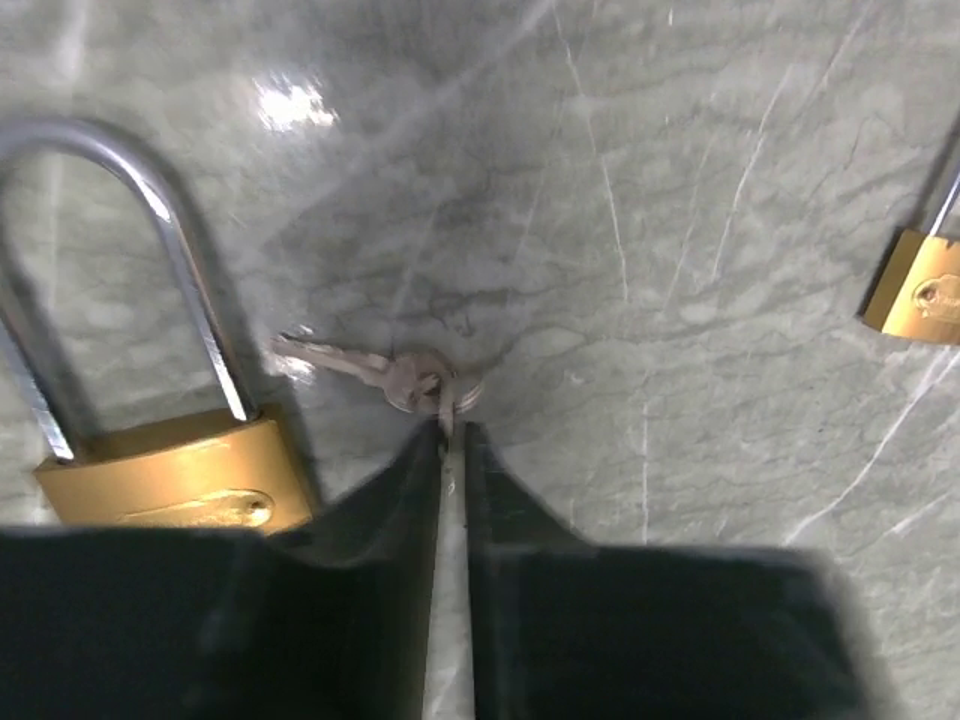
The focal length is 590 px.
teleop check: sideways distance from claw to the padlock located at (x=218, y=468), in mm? Looks like 54 millimetres left.
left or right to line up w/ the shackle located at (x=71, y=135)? Left, that's it.
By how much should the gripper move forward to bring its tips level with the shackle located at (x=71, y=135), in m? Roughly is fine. 0.03 metres forward.
